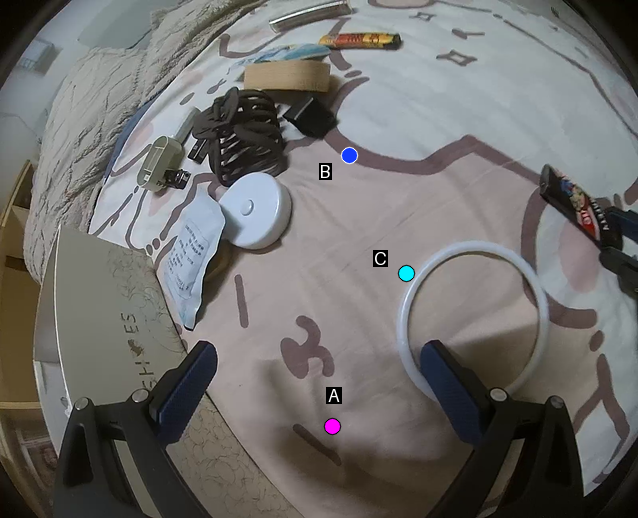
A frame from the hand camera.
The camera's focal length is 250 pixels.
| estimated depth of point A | 11.9 centimetres |
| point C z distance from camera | 11.7 centimetres |
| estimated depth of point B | 13.9 centimetres |
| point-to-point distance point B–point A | 16.1 centimetres |
